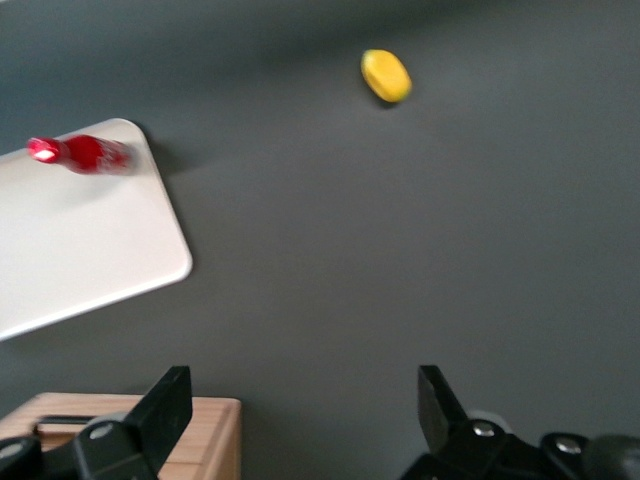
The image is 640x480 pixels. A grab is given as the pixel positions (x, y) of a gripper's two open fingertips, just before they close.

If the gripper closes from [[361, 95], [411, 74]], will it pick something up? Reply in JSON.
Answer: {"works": true}

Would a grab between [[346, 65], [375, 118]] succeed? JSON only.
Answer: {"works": false, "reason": "misses"}

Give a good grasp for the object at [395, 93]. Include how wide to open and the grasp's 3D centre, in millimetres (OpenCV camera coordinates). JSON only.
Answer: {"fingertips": [[365, 98], [402, 60]], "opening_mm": 81, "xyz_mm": [92, -248, 589]}

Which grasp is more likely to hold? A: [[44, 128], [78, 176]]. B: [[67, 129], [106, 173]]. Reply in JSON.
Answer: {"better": "A", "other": "slips"}

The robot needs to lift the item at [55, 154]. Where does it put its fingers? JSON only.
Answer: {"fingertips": [[66, 175], [69, 133]]}

